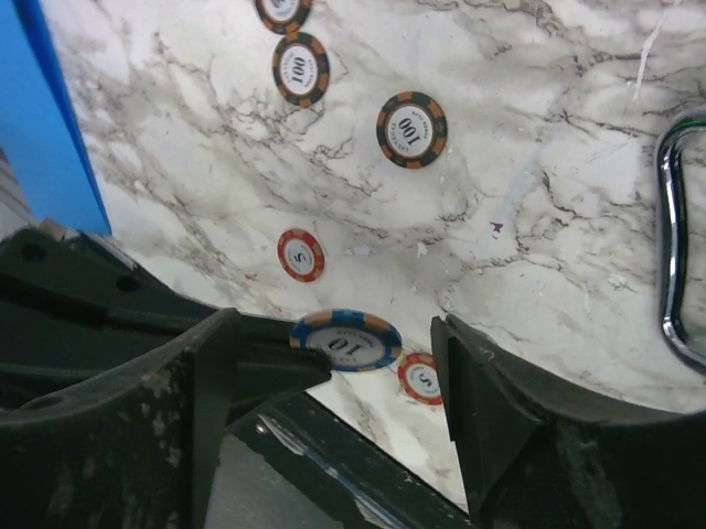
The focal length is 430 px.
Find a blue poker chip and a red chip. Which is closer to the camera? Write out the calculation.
Blue poker chip: pixel (359, 342), depth ≈ 14.8 cm
Red chip: pixel (300, 252), depth ≈ 30.6 cm
Comparison: 14.8 < 30.6
Closer to the camera: blue poker chip
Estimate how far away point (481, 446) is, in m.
0.11
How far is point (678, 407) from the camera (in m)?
0.21
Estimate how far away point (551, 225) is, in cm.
21.3
